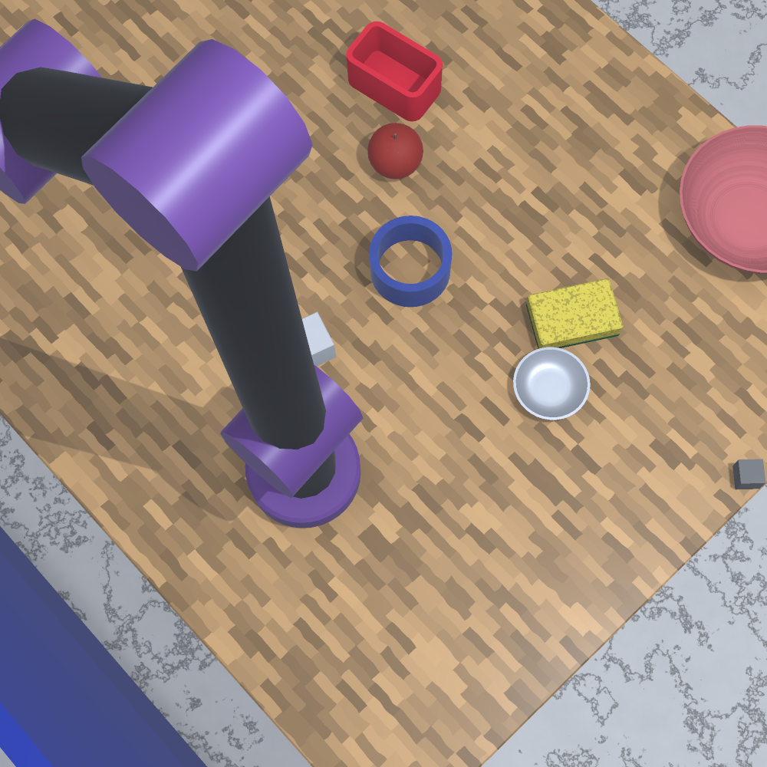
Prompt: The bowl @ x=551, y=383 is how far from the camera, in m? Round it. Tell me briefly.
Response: The distance between the lens and the bowl @ x=551, y=383 is 1.5 metres.

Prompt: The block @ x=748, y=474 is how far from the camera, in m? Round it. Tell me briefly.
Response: Looking through the camera, the block @ x=748, y=474 is about 1.5 metres away.

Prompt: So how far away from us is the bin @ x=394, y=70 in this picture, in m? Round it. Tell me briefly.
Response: The bin @ x=394, y=70 is at a depth of 1.7 metres.

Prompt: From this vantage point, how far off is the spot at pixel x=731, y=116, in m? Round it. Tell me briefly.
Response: The estimated depth of the spot at pixel x=731, y=116 from the camera is 2.5 metres.

